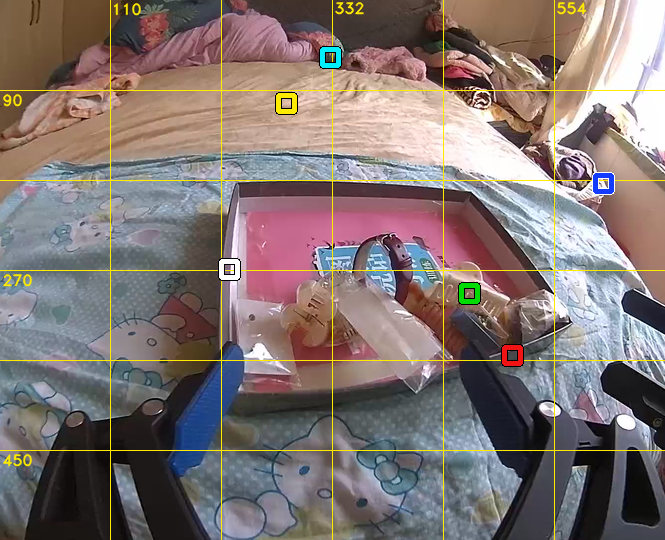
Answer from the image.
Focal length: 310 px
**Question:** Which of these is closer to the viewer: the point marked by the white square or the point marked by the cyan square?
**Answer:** The point marked by the white square.

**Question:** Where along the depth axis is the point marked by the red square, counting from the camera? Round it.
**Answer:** ~0.21m.

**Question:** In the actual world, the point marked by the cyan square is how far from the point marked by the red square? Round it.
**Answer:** ~1.50m.

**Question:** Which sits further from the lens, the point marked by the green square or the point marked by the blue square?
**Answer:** The point marked by the blue square.

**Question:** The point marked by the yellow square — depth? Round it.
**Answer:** ~0.65m.

